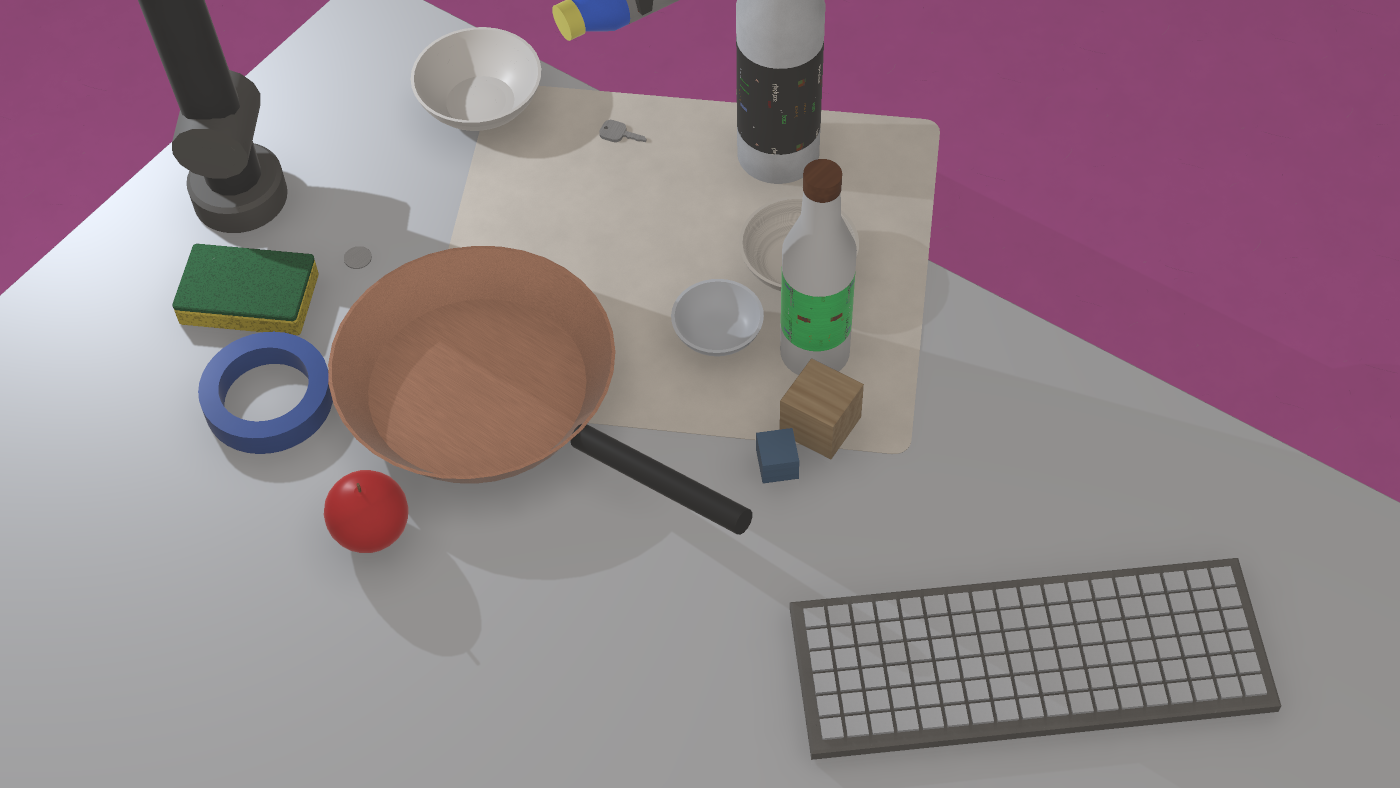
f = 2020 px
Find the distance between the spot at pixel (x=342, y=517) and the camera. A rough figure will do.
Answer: 1.6 m
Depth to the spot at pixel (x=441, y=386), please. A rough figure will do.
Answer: 1.7 m
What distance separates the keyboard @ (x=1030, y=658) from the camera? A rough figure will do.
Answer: 1.5 m
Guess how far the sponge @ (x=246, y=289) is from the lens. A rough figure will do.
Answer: 1.8 m
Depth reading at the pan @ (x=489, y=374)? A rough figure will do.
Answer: 1.7 m
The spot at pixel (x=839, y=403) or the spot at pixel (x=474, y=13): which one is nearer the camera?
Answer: the spot at pixel (x=839, y=403)
